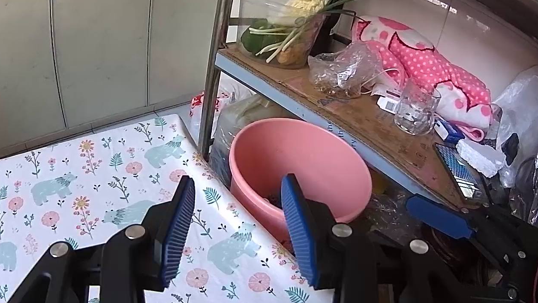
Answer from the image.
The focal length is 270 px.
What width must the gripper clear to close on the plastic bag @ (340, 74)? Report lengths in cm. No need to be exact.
10 cm

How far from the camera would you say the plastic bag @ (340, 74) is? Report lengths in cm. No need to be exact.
48 cm

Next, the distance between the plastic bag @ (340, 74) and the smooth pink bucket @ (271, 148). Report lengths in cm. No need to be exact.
19 cm

